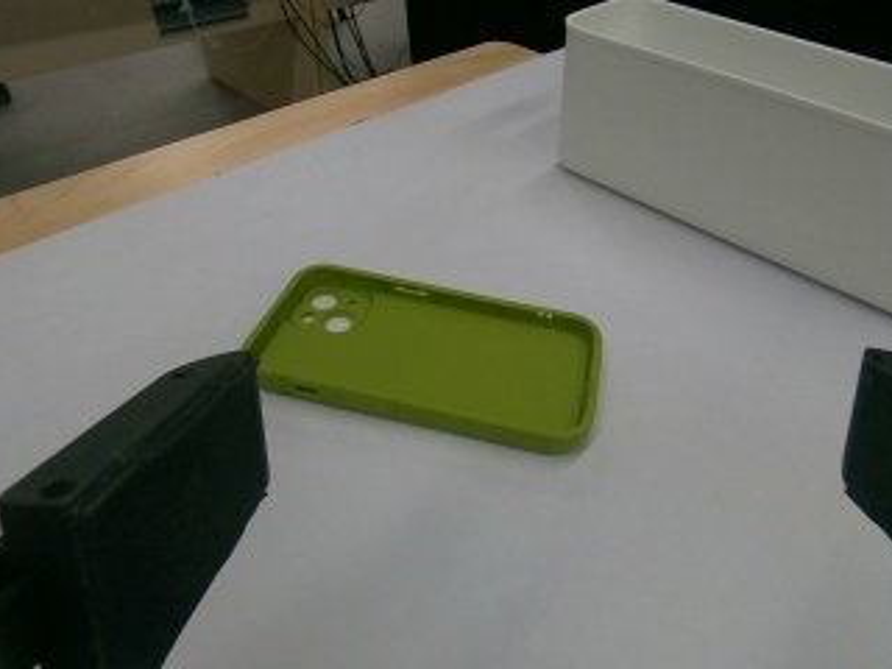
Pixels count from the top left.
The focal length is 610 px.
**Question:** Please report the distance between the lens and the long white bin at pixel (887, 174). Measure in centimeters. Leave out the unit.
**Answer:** 28.6

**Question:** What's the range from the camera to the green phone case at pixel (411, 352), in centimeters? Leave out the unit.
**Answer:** 27.8

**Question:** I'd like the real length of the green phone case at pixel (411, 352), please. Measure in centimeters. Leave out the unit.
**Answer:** 15.3

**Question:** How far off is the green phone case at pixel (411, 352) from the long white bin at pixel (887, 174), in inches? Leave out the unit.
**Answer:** 9.5

